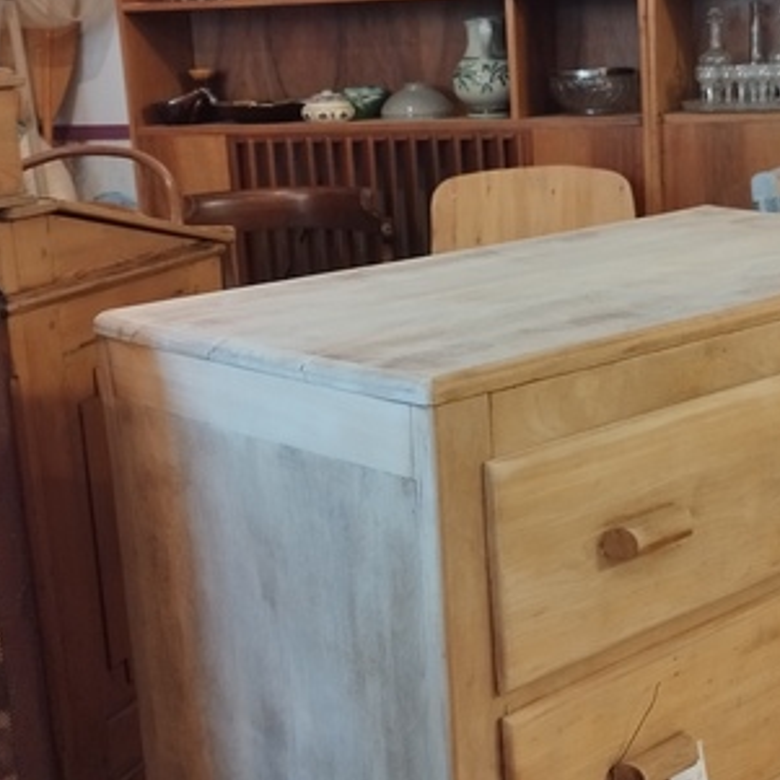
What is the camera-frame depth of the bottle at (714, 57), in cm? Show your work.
Edges: (719, 6), (708, 108)
Actual span across the view ~ 25.6 cm
Span in the image = sqrt((719 - 708)**2 + (108 - 6)**2) = 103 px
Focal length ~ 1440 px
Depth = focal length * actual span / span in the image = 1440 * 25.6 / 103 = 357.9 cm
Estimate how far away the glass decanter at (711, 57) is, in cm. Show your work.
Edges: (718, 5), (707, 108)
Actual span across the view ~ 25.9 cm
Span in the image = sqrt((718 - 707)**2 + (108 - 5)**2) = 104 px
Depth = focal length * actual span / span in the image = 1440 * 25.9 / 104 = 358.6 cm
